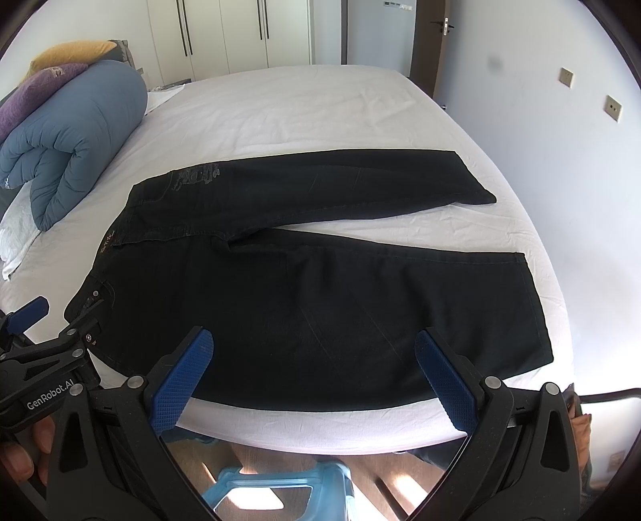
**quick check: point (x=181, y=289) or point (x=337, y=445) closer to cam?**
Point (x=337, y=445), by the look of it.

**Work out how far the pants at pixel (x=320, y=289) is from the camera's viewpoint. [centimetres]**
I'd say 33.3 cm.

**Estimate the camera's range to point (x=427, y=415). [centimetres]**
Looks like 23.6 cm.

